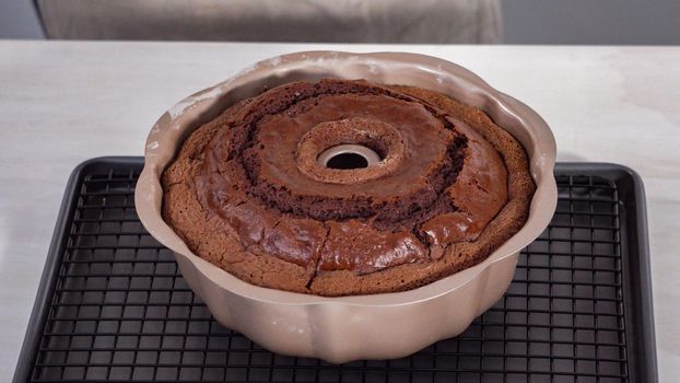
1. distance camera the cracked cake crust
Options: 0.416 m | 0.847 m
0.847 m
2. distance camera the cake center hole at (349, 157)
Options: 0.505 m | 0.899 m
0.899 m
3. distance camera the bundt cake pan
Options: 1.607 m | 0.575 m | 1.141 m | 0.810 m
0.810 m
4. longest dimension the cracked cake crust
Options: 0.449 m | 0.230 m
0.230 m
